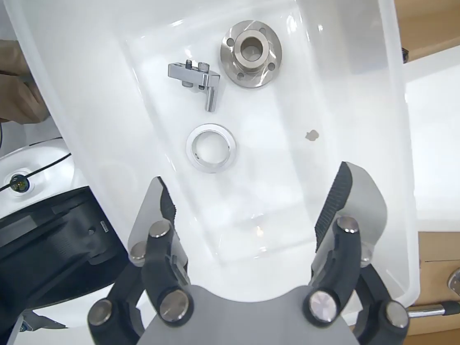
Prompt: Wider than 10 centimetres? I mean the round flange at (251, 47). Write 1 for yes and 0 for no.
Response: 0

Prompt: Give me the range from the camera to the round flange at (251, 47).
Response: Approximately 17.7 centimetres.

